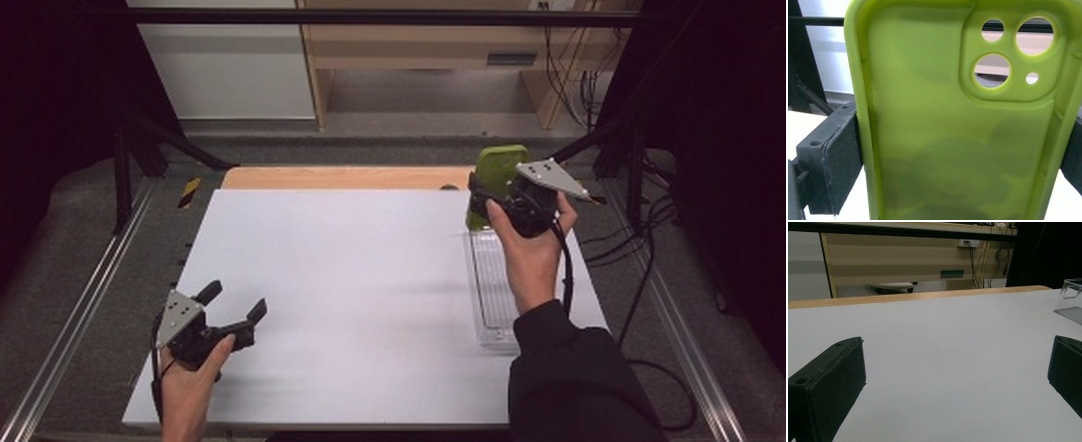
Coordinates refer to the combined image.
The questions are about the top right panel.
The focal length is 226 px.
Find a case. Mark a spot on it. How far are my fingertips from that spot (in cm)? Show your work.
Where the fingertips would meet: pixel (954, 110), depth ≈ 11.2 cm
Case: pixel (961, 129), depth ≈ 8.1 cm
Ahead = object depth - fingertip depth = 8.1 - 11.2 = -3.1 cm
Right of the fingertips ≈ 0.0 cm
Down from the fingertips ≈ 0.5 cm
Total distance = √(ahead² + right² + down²) = √((-3.1)² + 0.0² + 0.5²) = 3.1 cm
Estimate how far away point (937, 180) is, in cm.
9.0
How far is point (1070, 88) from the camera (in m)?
0.07
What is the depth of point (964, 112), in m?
0.08
